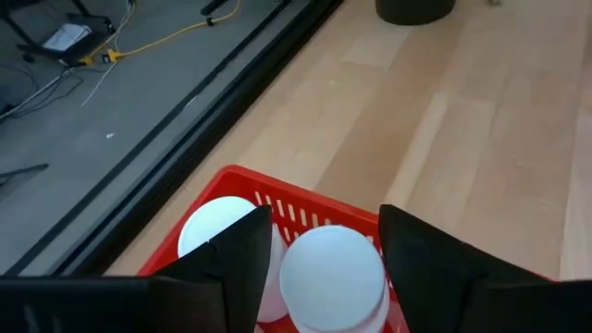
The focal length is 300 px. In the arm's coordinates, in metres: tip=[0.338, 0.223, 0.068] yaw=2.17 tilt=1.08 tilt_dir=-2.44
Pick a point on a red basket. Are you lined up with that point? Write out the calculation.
Red basket: pixel (305, 211)
Going straight down, the gripper lands at: (326, 222)
Gap right in the picture ~ -0.012 m
Gap up in the picture ~ 0.020 m
Picture right, in the arm's axes = (cos(yaw), sin(yaw)) = (cos(2.17), sin(2.17)) = (-0.564, 0.826)
Picture up, in the arm's axes = (-sin(yaw), cos(yaw)) = (-0.826, -0.564)
Move = gap right * picture right + gap up * picture up = -0.012 * (-0.564, 0.826) + 0.020 * (-0.826, -0.564) = (-0.010, -0.021) m
Target = tip + move = (0.338, 0.223) + (-0.010, -0.021) = (0.328, 0.202) m
Distance to move = sqrt((-0.010)**2 + (-0.021)**2) = 0.023 m
Lined up (within 0.02 m)? 0.023 >= 0.02, so no
